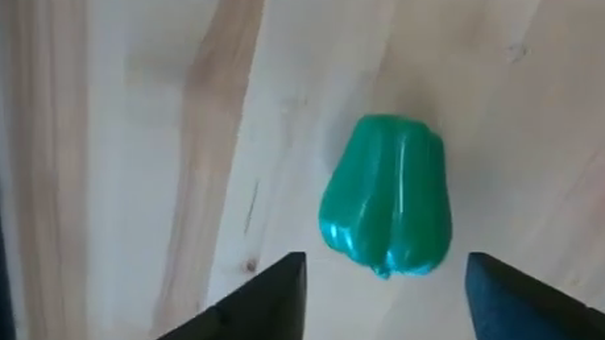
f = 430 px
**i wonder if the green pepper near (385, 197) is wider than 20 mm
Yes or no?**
yes

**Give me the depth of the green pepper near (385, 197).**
roughly 13.7 cm

